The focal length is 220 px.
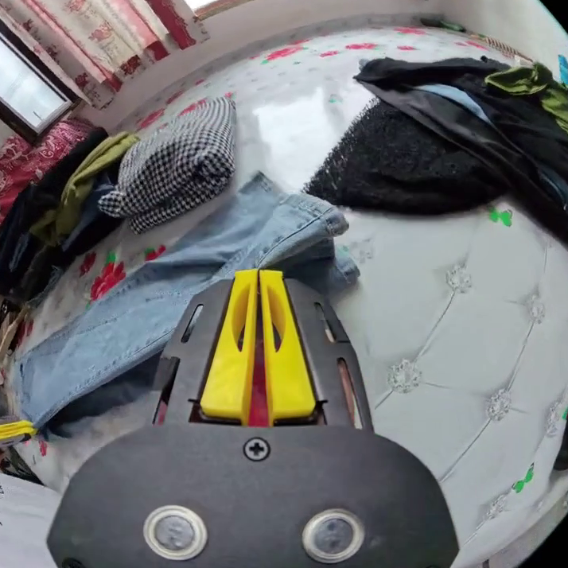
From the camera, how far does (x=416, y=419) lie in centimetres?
16.8

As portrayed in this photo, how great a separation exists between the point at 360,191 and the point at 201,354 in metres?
0.279

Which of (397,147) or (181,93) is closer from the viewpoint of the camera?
(397,147)

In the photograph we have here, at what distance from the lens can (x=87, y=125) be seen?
0.895 m

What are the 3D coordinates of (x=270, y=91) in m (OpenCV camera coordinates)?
(-0.019, -0.564, 0.516)

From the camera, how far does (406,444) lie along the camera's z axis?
16.0 cm

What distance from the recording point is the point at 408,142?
29.1cm

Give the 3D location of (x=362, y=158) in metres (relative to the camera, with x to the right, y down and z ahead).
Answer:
(0.124, -0.185, 0.299)

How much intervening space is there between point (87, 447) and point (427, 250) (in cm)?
62.3

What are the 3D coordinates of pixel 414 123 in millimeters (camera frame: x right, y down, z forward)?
(241, -272, 300)

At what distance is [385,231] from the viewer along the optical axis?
25.3 centimetres

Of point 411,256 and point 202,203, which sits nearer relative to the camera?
point 411,256

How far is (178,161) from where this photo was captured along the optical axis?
0.960 ft

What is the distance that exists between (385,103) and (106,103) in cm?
159.1

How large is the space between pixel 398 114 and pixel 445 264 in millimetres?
305

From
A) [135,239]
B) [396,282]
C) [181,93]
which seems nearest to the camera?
[396,282]

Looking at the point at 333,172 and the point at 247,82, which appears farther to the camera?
the point at 247,82

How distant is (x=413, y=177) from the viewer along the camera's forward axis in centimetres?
24.3

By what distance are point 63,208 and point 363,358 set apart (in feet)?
1.964

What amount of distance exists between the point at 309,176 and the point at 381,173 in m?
0.107

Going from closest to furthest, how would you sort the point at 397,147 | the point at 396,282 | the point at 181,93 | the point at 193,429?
the point at 193,429 < the point at 396,282 < the point at 397,147 < the point at 181,93

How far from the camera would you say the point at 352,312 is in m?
0.227

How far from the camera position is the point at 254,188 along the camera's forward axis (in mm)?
336
